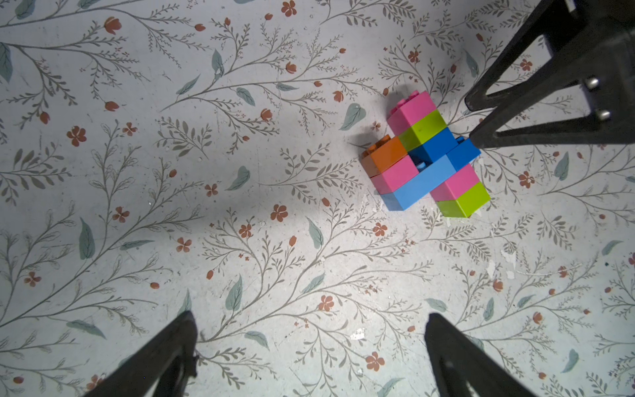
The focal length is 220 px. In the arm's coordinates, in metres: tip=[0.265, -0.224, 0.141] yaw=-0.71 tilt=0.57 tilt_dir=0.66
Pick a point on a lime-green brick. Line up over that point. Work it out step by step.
Lime-green brick: pixel (461, 207)
Spot straight below the gripper: (301, 265)
Error right in the image: about 0.148 m
Error up in the image: about 0.053 m
Image right, in the arm's axes = (cos(yaw), sin(yaw)) = (cos(-0.71), sin(-0.71)) = (0.758, -0.652)
Image up, in the arm's axes = (-sin(yaw), cos(yaw)) = (0.652, 0.758)
Move = error right * image right + error up * image up = 0.148 * (0.758, -0.652) + 0.053 * (0.652, 0.758) = (0.147, -0.056) m
Target = tip + move = (0.265, -0.224) + (0.147, -0.056) = (0.412, -0.280) m
Length of the move = sqrt(0.147^2 + (-0.056)^2) = 0.157 m
Lined up before the move (within 0.02 m)? 0.157 >= 0.02, so no
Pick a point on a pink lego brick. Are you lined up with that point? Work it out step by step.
Pink lego brick: pixel (464, 179)
Spot straight below the gripper: (301, 265)
Error right in the image: about 0.151 m
Error up in the image: about 0.077 m
Image right, in the arm's axes = (cos(yaw), sin(yaw)) = (cos(-0.71), sin(-0.71)) = (0.758, -0.652)
Image up, in the arm's axes = (-sin(yaw), cos(yaw)) = (0.652, 0.758)
Move = error right * image right + error up * image up = 0.151 * (0.758, -0.652) + 0.077 * (0.652, 0.758) = (0.165, -0.040) m
Target = tip + move = (0.265, -0.224) + (0.165, -0.040) = (0.430, -0.264) m
Length of the move = sqrt(0.165^2 + (-0.040)^2) = 0.170 m
Lined up (within 0.02 m)? 0.170 >= 0.02, so no
